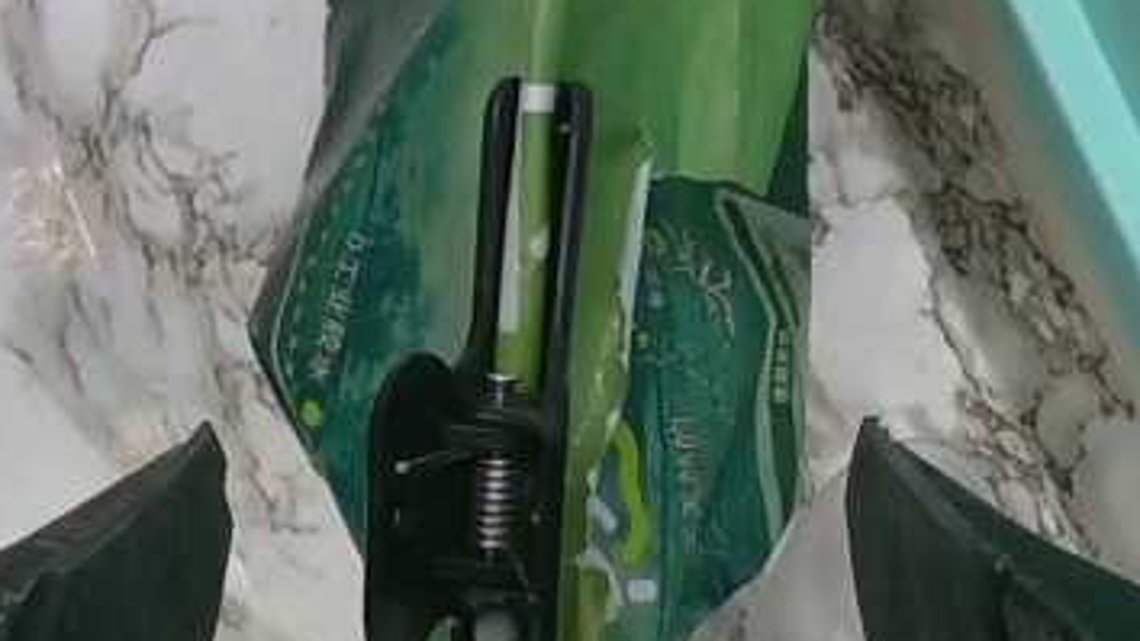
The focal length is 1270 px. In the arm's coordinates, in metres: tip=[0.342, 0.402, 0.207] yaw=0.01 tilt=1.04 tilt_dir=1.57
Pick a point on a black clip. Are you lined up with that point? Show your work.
Black clip: at (468, 442)
Spot straight below the gripper: (536, 470)
Error right in the image ≈ -0.008 m
Error up in the image ≈ 0.003 m
Image right, in the arm's axes = (cos(yaw), sin(yaw)) = (cos(0.01), sin(0.01)) = (1.000, 0.010)
Image up, in the arm's axes = (-sin(yaw), cos(yaw)) = (-0.010, 1.000)
Move = error right × image right + error up × image up = -0.008 × (1.000, 0.010) + 0.003 × (-0.010, 1.000) = (-0.008, 0.003) m
New position = tip + move = (0.342, 0.402) + (-0.008, 0.003) = (0.334, 0.405) m
Length of the move = √((-0.008)² + 0.003²) = 0.009 m
Lined up (within 0.02 m)? 0.009 < 0.02, so yes
